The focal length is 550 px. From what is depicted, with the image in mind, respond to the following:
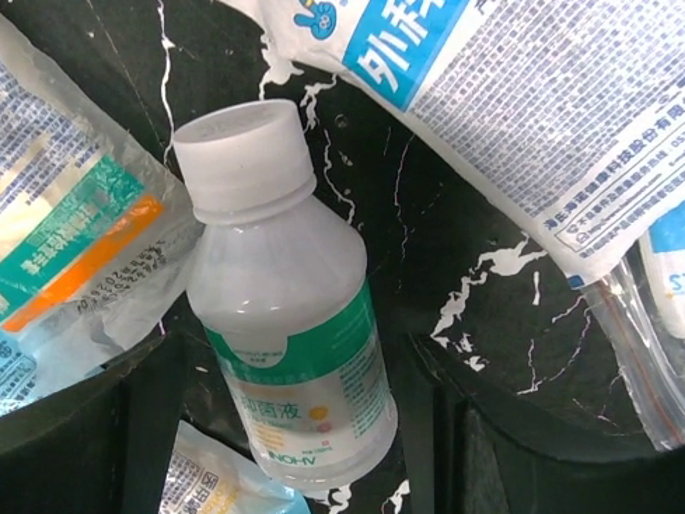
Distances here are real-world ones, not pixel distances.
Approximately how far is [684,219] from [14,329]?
0.632ft

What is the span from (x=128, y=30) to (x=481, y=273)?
0.373ft

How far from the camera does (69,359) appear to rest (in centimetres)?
17.9

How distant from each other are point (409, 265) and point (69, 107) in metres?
0.100

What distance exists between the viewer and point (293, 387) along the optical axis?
128 mm

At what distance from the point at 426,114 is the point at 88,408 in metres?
0.085

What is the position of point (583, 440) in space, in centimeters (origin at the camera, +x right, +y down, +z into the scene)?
(3.2, 2.5, 7.4)

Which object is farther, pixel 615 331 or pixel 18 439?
pixel 615 331

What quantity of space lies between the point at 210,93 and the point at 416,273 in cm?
7.6

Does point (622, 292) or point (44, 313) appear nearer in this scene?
point (622, 292)

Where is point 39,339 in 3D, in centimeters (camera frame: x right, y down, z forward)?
(-10.2, 2.8, 18.0)

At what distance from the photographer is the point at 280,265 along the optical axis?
4.72 inches

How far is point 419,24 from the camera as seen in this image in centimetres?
10.8

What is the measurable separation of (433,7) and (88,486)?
10.2cm

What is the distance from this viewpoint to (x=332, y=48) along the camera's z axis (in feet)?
0.374

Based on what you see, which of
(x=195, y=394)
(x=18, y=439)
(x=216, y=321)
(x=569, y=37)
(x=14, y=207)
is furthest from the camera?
(x=195, y=394)

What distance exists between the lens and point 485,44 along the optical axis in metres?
0.107

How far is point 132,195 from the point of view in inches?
5.80

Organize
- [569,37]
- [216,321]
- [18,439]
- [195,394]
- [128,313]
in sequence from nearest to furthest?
1. [18,439]
2. [569,37]
3. [216,321]
4. [128,313]
5. [195,394]

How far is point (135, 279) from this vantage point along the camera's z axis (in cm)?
16.1

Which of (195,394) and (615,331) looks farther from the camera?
(195,394)

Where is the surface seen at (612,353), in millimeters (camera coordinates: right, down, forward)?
(81, 29, 166)

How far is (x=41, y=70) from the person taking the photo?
0.135 metres
